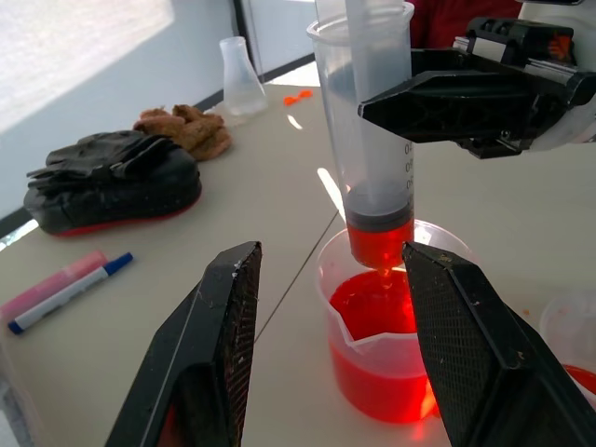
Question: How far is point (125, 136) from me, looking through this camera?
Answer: Approximately 51.9 cm.

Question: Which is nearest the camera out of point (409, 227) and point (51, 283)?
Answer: Point (409, 227).

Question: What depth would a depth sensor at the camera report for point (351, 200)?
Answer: Approximately 19.9 cm.

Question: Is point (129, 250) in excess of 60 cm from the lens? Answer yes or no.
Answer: No.

